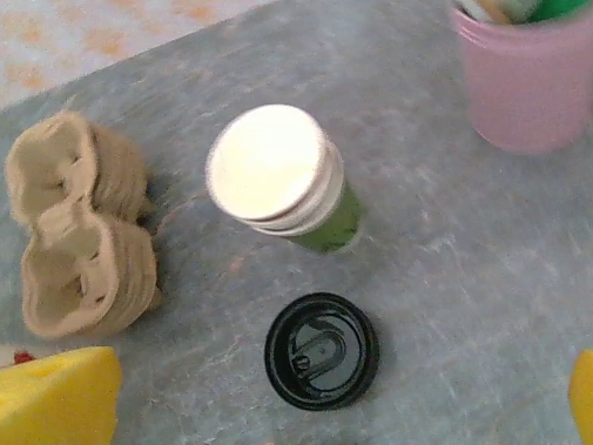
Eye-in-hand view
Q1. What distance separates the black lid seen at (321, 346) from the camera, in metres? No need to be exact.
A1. About 0.37m.

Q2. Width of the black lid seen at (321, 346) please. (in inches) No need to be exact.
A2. 4in wide.

